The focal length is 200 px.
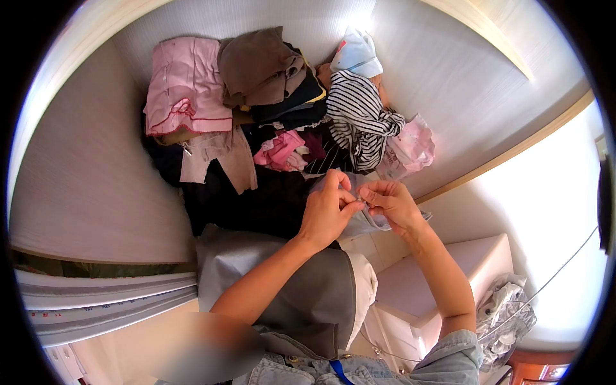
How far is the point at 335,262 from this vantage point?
34.3 cm

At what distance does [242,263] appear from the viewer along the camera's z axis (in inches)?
14.96

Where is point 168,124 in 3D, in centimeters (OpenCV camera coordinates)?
(-30.4, -16.9, 31.7)

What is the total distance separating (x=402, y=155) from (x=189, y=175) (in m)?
0.604

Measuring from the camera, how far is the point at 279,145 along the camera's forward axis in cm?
55.4

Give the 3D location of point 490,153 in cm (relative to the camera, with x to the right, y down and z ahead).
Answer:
(42.4, -12.2, 31.5)

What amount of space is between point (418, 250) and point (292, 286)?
23.0 cm

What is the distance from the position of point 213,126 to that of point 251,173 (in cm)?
16.4

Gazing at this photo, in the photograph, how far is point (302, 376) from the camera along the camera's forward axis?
150 millimetres

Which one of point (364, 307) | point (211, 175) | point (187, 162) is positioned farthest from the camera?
point (211, 175)

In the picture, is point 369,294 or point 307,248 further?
point 369,294

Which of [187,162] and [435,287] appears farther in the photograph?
[187,162]

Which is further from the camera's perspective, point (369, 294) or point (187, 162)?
point (187, 162)

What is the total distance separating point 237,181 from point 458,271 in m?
0.543

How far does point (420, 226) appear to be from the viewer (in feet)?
0.870

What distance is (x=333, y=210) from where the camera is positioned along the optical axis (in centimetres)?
27.2

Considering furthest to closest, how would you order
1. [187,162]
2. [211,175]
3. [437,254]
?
[211,175]
[187,162]
[437,254]

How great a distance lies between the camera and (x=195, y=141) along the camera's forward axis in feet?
1.350

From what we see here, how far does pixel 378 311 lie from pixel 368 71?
69.3 centimetres

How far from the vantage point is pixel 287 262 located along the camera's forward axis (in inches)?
10.58

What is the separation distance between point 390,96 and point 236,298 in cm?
70.4

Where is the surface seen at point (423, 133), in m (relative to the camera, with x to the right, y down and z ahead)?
(0.335, -0.211, 0.501)

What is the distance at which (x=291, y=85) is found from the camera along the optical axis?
0.365 m
